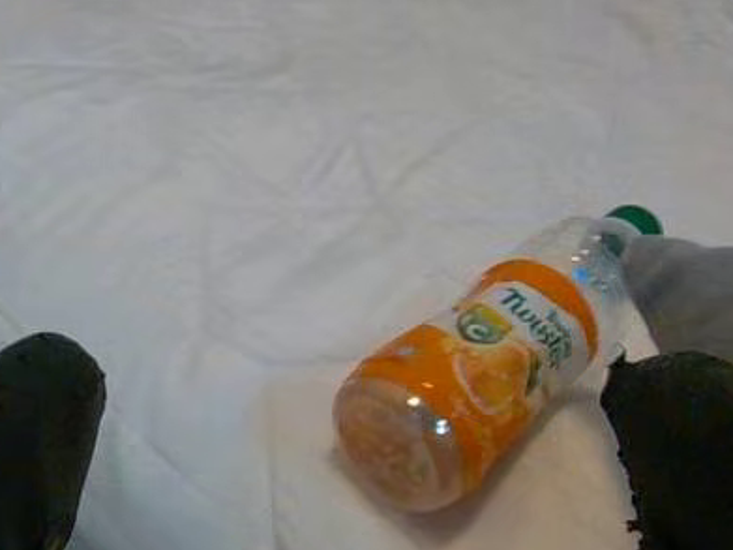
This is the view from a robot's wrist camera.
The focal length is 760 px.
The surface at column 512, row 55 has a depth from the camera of 599 millimetres.
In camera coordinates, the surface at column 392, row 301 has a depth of 350 millimetres.
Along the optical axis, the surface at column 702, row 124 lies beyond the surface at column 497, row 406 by 300 millimetres.
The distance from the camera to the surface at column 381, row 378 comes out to 256 millimetres.
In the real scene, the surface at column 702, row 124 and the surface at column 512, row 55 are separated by 145 millimetres, point to point.
